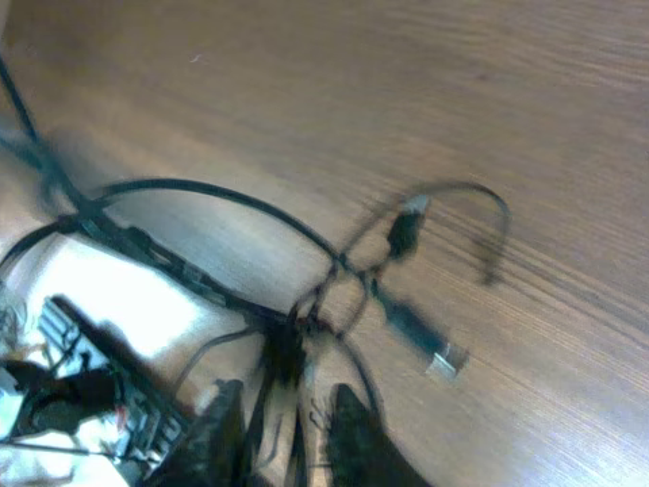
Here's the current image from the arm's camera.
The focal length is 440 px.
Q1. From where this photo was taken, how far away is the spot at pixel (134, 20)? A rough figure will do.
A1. about 59 centimetres

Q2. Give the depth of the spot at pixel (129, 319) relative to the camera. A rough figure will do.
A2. about 59 centimetres

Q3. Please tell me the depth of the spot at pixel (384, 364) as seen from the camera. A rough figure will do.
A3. about 43 centimetres

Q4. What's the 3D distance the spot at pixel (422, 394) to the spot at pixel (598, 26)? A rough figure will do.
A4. about 34 centimetres

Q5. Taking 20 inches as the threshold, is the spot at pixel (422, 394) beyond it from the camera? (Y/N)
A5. N

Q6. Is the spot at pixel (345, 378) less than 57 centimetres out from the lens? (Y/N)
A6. Y

